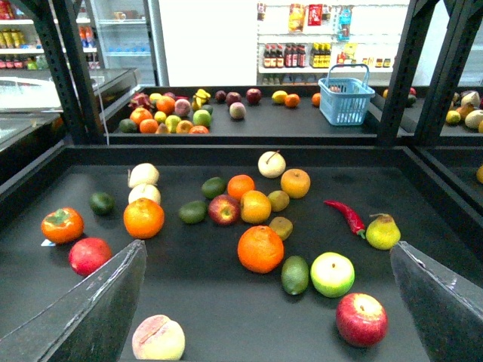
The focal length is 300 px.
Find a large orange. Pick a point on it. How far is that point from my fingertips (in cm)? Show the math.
Where the fingertips would meet: pixel (265, 252), depth: about 10.0 cm
Large orange: pixel (260, 246), depth: about 61.5 cm
Forward = object depth - fingertip depth = 61.5 - 10.0 = 51.5 cm
Right of the fingertips: about 3.2 cm
Down from the fingertips: about 10.5 cm
Straight-line distance = sqrt(forward^2 + right^2 + down^2) = sqrt(51.5^2 + 3.2^2 + 10.5^2) = 52.7 cm
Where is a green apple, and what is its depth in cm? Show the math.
Position in the image: (333, 274)
Edge pixels: (312, 265), (351, 284)
Size in pixels = sqrt((351 - 312)^2 + (284 - 265)^2) = 43 px
True size: about 8.3 cm
Depth = focal length * true size / size in pixels = 300 * 8.3 / 43 = 57.9 cm
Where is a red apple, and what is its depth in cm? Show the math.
Position in the image: (361, 317)
Edge pixels: (336, 320), (387, 320)
Size in pixels = 387 - 336 = 51 px
True size: about 8.1 cm
Depth = focal length * true size / size in pixels = 300 * 8.1 / 51 = 47.6 cm
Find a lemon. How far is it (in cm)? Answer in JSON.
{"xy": [279, 96], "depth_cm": 172.5}
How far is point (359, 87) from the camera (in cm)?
150.7
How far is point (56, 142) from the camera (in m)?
1.121
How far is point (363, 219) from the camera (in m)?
0.801
